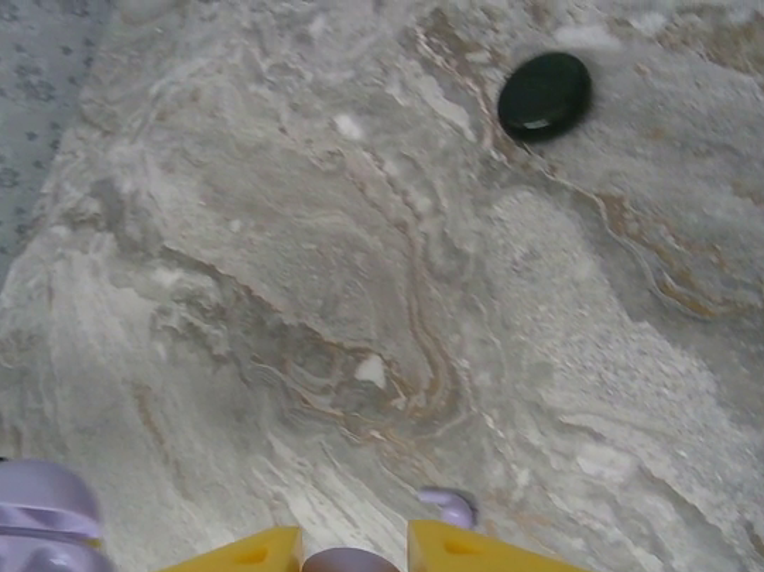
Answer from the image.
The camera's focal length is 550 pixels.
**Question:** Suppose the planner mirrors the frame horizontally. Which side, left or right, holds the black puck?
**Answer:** left

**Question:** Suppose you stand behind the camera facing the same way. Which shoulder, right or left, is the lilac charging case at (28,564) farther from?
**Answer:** right

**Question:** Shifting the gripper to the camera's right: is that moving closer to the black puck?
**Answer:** yes

